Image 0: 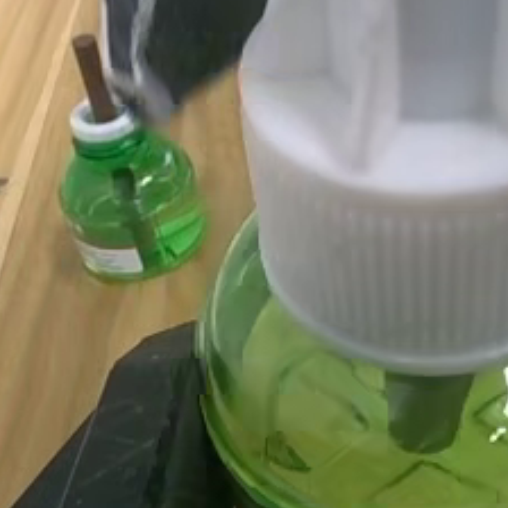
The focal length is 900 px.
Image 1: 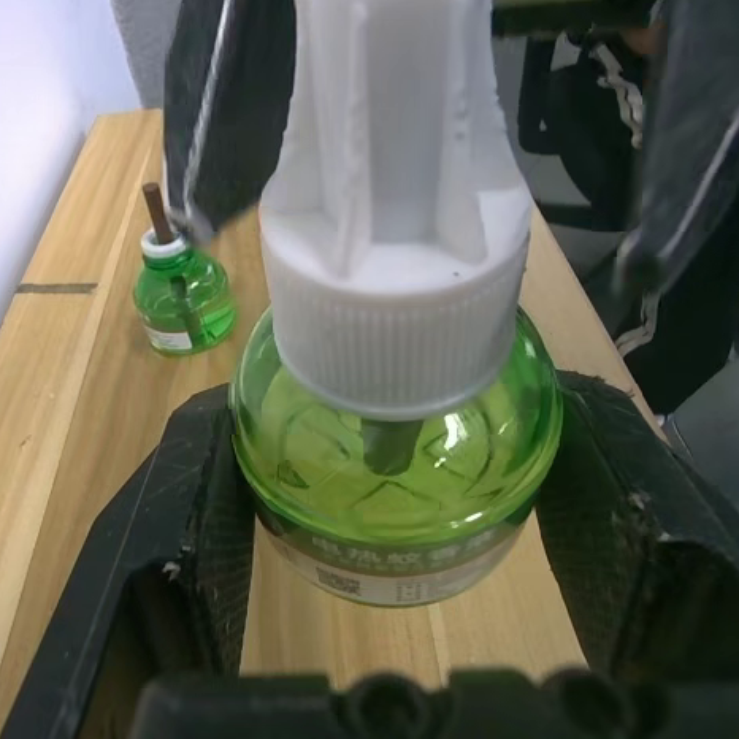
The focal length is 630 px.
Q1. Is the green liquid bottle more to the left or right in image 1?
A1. Left.

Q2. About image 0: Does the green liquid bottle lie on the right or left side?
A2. Left.

